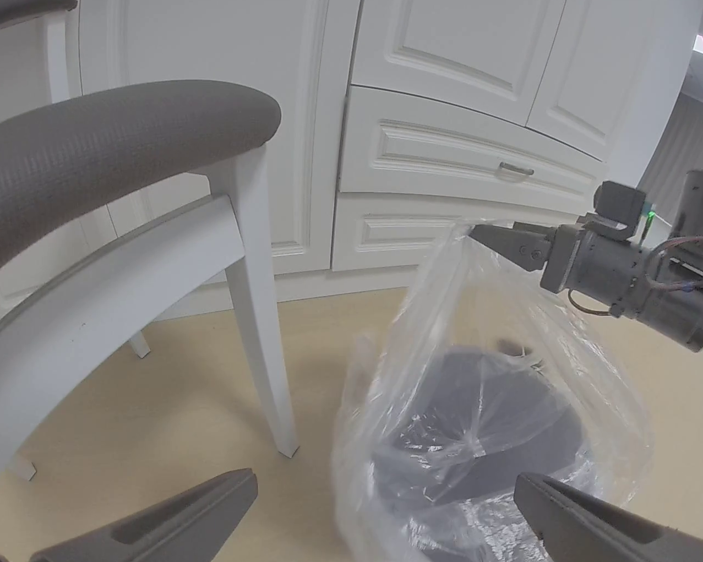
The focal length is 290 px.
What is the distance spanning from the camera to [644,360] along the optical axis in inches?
23.93

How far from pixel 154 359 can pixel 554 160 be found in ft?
3.266

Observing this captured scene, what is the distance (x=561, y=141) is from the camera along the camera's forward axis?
57.2 cm

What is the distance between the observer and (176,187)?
0.432 m

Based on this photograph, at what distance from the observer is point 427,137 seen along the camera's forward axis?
493 millimetres

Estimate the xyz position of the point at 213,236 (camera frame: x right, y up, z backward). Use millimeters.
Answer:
(-75, 26, -151)

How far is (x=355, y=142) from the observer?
47.0 cm

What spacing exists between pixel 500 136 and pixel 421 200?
0.703ft

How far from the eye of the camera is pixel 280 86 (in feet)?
1.294

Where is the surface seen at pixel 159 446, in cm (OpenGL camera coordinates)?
(-31.8, -24.7, -36.3)

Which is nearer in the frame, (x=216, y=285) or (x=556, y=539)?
(x=556, y=539)

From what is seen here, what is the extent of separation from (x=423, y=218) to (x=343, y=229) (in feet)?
0.589

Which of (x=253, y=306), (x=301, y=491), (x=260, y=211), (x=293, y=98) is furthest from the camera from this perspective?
(x=293, y=98)

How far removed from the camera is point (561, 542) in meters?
0.044

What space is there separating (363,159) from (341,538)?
590mm

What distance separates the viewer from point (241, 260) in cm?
17.9

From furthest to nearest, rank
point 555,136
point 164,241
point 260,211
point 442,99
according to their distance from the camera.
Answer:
point 555,136
point 442,99
point 260,211
point 164,241

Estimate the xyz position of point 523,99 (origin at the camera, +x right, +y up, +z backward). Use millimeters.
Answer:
(340, 395, -493)

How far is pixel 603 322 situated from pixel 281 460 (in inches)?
41.19

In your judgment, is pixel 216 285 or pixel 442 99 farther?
pixel 216 285

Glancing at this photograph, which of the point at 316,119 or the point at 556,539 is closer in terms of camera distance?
the point at 556,539

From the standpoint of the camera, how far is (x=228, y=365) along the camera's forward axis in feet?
1.661

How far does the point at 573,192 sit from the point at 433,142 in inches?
19.83
